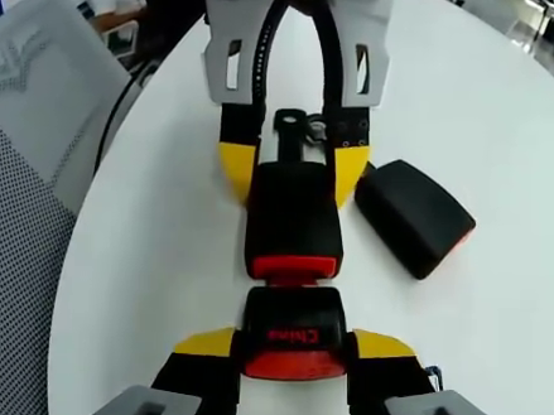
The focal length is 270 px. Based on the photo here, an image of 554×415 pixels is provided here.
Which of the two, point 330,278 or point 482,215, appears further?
point 482,215

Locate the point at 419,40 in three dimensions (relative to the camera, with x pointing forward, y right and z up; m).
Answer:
(0.400, 0.280, 0.330)

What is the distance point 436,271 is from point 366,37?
15.3 cm

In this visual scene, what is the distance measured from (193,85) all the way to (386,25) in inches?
9.10

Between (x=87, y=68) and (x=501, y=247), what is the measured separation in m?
0.445

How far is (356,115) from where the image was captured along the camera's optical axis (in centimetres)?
14.2

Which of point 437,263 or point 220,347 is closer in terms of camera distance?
point 220,347

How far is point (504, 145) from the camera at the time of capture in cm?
23.2

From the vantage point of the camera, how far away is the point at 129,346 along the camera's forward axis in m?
0.130

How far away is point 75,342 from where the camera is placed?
125 mm

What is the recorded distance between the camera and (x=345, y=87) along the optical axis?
133 mm

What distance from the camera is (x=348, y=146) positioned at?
150mm

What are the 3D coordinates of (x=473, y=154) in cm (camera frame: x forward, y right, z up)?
(21.9, 20.3, 5.4)

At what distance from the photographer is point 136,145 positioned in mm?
223

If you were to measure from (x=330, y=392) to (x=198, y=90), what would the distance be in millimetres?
301

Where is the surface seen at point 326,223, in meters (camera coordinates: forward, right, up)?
(0.143, 0.027, -0.009)

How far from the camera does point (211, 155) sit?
21.2 cm

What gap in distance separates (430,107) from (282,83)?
0.176 meters

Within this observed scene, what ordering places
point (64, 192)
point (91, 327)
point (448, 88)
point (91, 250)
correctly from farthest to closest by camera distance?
point (448, 88)
point (64, 192)
point (91, 250)
point (91, 327)

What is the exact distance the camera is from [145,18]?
1.112 m

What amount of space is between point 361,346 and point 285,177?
0.106 meters

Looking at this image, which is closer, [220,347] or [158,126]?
[220,347]

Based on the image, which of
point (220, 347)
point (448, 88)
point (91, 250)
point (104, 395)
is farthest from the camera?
point (448, 88)
